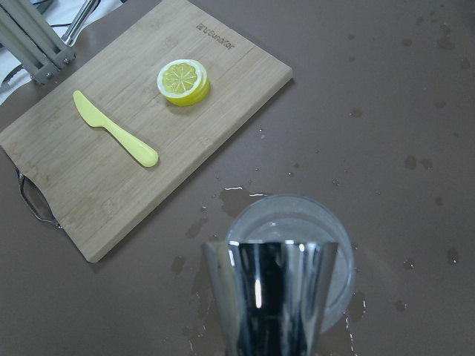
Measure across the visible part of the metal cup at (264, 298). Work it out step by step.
Real size ≈ 4.1 cm
Edges: (215, 298), (326, 298)
Size in the image = 326 − 215 = 111 px
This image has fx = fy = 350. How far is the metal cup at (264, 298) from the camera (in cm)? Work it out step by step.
Depth = focal length × real size ÷ size in the image = 350 × 4.1 ÷ 111 = 12.9 cm
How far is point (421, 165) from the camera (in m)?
0.37
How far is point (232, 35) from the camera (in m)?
0.47
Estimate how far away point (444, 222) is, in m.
0.35
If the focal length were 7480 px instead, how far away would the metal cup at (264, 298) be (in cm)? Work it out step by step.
Depth = focal length × real size ÷ size in the image = 7480 × 4.1 ÷ 111 = 276.3 cm
